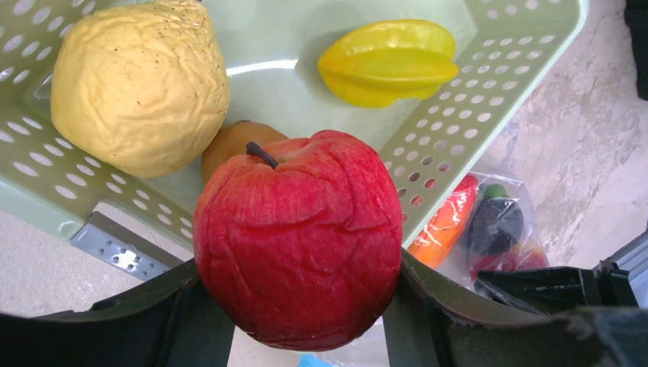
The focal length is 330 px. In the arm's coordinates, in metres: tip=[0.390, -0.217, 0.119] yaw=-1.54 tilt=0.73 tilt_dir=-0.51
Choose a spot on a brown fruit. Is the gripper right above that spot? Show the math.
Brown fruit: pixel (246, 131)
Going straight down, the gripper lands at: (257, 189)
Gap right in the image ~ -0.017 m
Gap up in the image ~ 0.045 m
Image right, in the arm's axes = (cos(yaw), sin(yaw)) = (cos(-1.54), sin(-1.54)) = (0.031, -1.000)
Image up, in the arm's axes = (-sin(yaw), cos(yaw)) = (1.000, 0.031)
Move = gap right * image right + gap up * image up = -0.017 * (0.031, -1.000) + 0.045 * (1.000, 0.031) = (0.044, 0.018) m
Goal = tip + move = (0.390, -0.217) + (0.044, 0.018) = (0.434, -0.199) m
Length of the move = sqrt(0.044**2 + 0.018**2) = 0.048 m
Lined up (within 0.02 m)? 0.048 >= 0.02, so no
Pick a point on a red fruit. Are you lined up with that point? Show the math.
Red fruit: pixel (298, 232)
Going straight down, the gripper lands at: (257, 189)
Gap right in the image ~ -0.027 m (as if seen from straight overhead; perspective puts the point's pixel right of the landing spot)
Gap up in the image ~ 0.027 m (as if seen from straight overhead; perspective puts the point's pixel below the landing spot)
Image right, in the arm's axes = (cos(yaw), sin(yaw)) = (cos(-1.54), sin(-1.54)) = (0.031, -1.000)
Image up, in the arm's axes = (-sin(yaw), cos(yaw)) = (1.000, 0.031)
Move = gap right * image right + gap up * image up = -0.027 * (0.031, -1.000) + 0.027 * (1.000, 0.031) = (0.026, 0.028) m
Goal = tip + move = (0.390, -0.217) + (0.026, 0.028) = (0.416, -0.189) m
Length of the move = sqrt(0.026**2 + 0.028**2) = 0.038 m
Lined up (within 0.02 m)? 0.038 >= 0.02, so no
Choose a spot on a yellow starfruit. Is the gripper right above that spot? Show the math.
Yellow starfruit: pixel (387, 63)
Going straight down, the gripper lands at: (257, 189)
Gap right in the image ~ 0.072 m
Gap up in the image ~ 0.086 m
Image right, in the arm's axes = (cos(yaw), sin(yaw)) = (cos(-1.54), sin(-1.54)) = (0.031, -1.000)
Image up, in the arm's axes = (-sin(yaw), cos(yaw)) = (1.000, 0.031)
Move = gap right * image right + gap up * image up = 0.072 * (0.031, -1.000) + 0.086 * (1.000, 0.031) = (0.088, -0.069) m
Goal = tip + move = (0.390, -0.217) + (0.088, -0.069) = (0.478, -0.286) m
Length of the move = sqrt(0.088**2 + (-0.069)**2) = 0.112 m
Lined up (within 0.02 m)? 0.112 >= 0.02, so no
